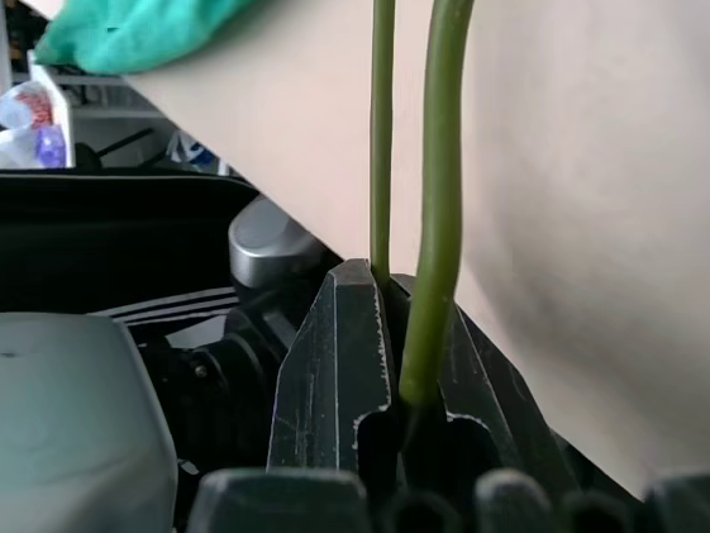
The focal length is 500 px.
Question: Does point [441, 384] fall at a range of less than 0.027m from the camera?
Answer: No.

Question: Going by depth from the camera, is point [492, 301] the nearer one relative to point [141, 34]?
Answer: Yes.

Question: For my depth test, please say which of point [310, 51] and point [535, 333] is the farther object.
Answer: point [310, 51]

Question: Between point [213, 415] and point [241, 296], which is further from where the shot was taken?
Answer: point [241, 296]

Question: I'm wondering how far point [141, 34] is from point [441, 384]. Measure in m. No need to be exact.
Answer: 0.23

